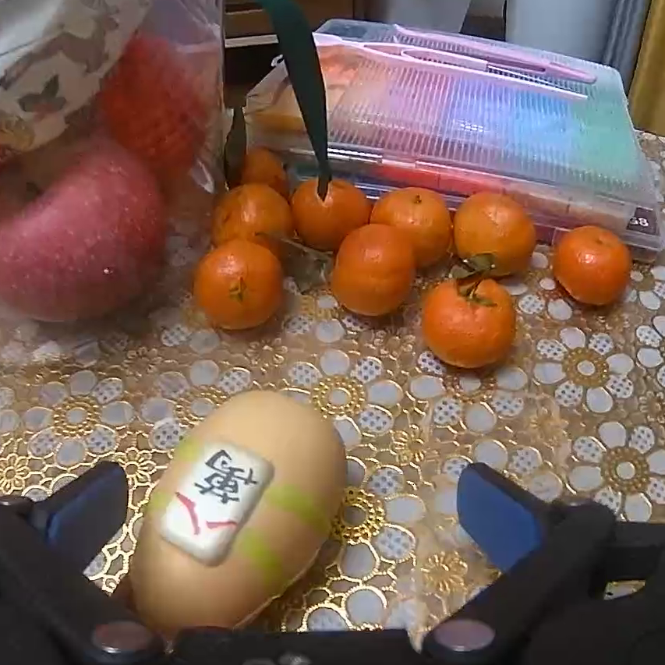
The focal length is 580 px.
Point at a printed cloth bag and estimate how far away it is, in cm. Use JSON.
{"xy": [36, 114], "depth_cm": 17.8}
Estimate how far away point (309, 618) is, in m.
0.155
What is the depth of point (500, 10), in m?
1.274
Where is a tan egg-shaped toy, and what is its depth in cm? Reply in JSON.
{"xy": [242, 515], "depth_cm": 13.1}
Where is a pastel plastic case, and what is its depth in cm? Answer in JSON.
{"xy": [472, 129], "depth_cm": 23.1}
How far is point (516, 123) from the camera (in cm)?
23.2
